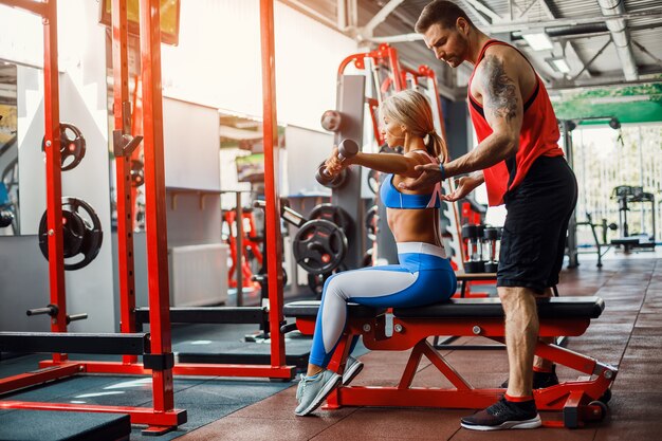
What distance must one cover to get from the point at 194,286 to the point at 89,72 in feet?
6.08

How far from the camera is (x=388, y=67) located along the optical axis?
6.68 meters

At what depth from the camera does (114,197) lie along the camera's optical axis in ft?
17.6

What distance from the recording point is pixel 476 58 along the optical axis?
262 cm

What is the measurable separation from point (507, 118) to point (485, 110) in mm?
87

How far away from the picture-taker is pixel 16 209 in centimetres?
499

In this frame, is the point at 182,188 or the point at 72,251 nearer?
the point at 72,251

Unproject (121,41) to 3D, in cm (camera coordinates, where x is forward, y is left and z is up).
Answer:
(361, 96, 82)

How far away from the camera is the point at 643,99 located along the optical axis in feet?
50.1

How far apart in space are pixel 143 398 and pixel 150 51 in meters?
1.55

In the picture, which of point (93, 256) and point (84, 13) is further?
point (84, 13)

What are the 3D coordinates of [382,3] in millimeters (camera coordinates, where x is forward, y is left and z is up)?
(10461, -681, 2880)

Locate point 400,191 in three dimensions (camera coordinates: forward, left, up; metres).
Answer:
(2.86, -0.25, 0.10)

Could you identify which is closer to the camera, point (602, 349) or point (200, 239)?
point (602, 349)

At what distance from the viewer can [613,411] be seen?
2.84 metres

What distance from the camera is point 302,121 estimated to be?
8.49 metres

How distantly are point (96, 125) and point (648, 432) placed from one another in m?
4.02

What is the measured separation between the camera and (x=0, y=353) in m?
4.79

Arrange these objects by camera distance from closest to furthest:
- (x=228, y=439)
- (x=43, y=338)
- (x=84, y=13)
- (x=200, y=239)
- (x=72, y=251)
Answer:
(x=228, y=439) → (x=43, y=338) → (x=72, y=251) → (x=84, y=13) → (x=200, y=239)

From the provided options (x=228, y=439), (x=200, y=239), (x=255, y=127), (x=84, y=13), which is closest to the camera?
(x=228, y=439)

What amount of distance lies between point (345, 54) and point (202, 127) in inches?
134

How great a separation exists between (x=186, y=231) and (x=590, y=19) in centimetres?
544

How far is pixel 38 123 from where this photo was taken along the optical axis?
518 cm
